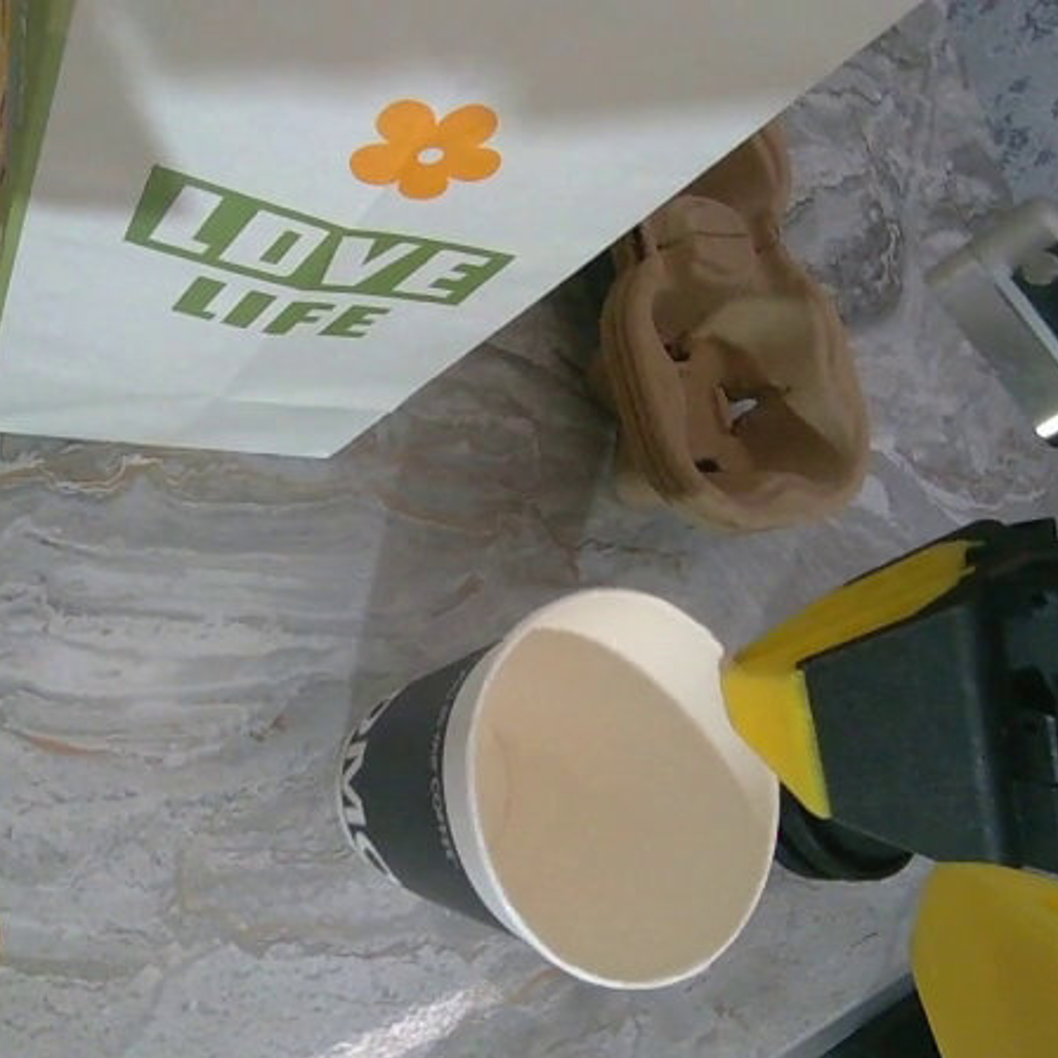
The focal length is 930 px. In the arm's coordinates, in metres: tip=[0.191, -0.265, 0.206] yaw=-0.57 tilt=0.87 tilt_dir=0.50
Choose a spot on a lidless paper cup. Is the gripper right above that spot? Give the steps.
Lidless paper cup: at (617, 792)
Spot straight below the gripper: (112, 867)
Gap right in the picture ≈ 0.130 m
Gap up in the picture ≈ 0.021 m
Picture right, in the arm's axes = (cos(yaw), sin(yaw)) = (cos(-0.57), sin(-0.57)) = (0.842, -0.540)
Picture up, in the arm's axes = (-sin(yaw), cos(yaw)) = (0.540, 0.842)
Move = gap right · picture right + gap up · picture up = 0.130 · (0.842, -0.540) + 0.021 · (0.540, 0.842) = (0.121, -0.053) m
Target = tip + move = (0.191, -0.265) + (0.121, -0.053) = (0.312, -0.318) m
Length of the move = √(0.121² + (-0.053)²) = 0.132 m
Lined up (within 0.02 m)? 0.132 ≥ 0.02, so no
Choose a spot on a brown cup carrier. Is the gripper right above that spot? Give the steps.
Brown cup carrier: at (735, 379)
Spot straight below the gripper: (112, 867)
Gap right in the picture ≈ 0.223 m
Gap up in the picture ≈ 0.189 m
Picture right, in the arm's axes = (cos(yaw), sin(yaw)) = (cos(-0.57), sin(-0.57)) = (0.842, -0.540)
Picture up, in the arm's axes = (-sin(yaw), cos(yaw)) = (0.540, 0.842)
Move = gap right · picture right + gap up · picture up = 0.223 · (0.842, -0.540) + 0.189 · (0.540, 0.842) = (0.290, 0.039) m
Target = tip + move = (0.191, -0.265) + (0.290, 0.039) = (0.481, -0.226) m
Length of the move = √(0.290² + 0.039²) = 0.293 m
Lined up (within 0.02 m)? 0.293 ≥ 0.02, so no
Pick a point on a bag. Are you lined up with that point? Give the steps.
Bag: at (383, 213)
Spot straight below the gripper: (112, 867)
Gap right in the picture ≈ 0.012 m
Gap up in the picture ≈ 0.117 m
Picture right, in the arm's axes = (cos(yaw), sin(yaw)) = (cos(-0.57), sin(-0.57)) = (0.842, -0.540)
Picture up, in the arm's axes = (-sin(yaw), cos(yaw)) = (0.540, 0.842)
Move = gap right · picture right + gap up · picture up = 0.012 · (0.842, -0.540) + 0.117 · (0.540, 0.842) = (0.073, 0.092) m
Target = tip + move = (0.191, -0.265) + (0.073, 0.092) = (0.264, -0.173) m
Length of the move = √(0.073² + 0.092²) = 0.117 m
Lined up (within 0.02 m)? 0.117 ≥ 0.02, so no
